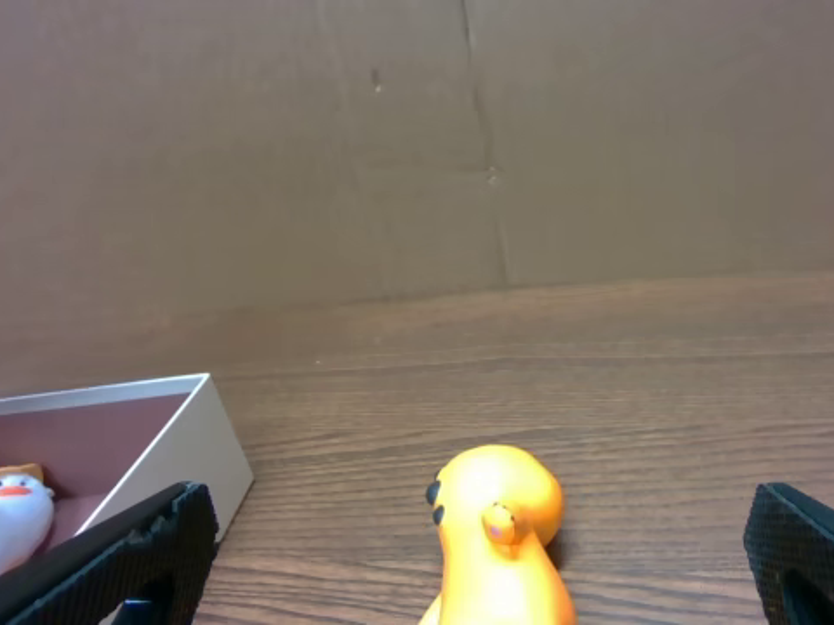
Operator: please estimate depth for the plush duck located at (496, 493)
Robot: 10.9 inches
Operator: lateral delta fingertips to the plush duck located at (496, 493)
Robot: right 0.4 inches
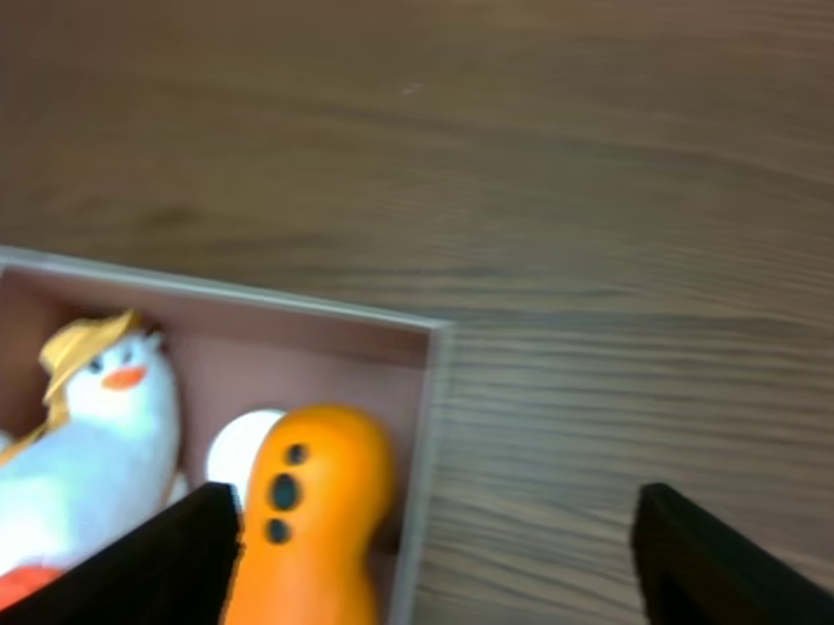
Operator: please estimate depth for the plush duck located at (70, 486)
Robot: 8.7 inches
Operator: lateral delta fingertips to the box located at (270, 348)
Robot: left 3.4 inches
